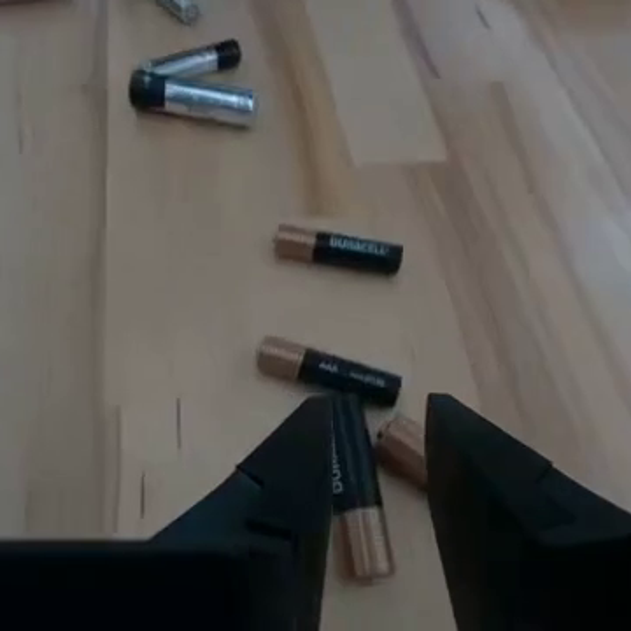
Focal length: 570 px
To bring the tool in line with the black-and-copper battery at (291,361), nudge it left.
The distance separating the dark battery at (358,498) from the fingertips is 4.3cm.
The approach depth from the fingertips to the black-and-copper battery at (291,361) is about 5.5cm.
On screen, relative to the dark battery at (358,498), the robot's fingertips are higher.
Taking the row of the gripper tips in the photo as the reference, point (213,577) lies below it.
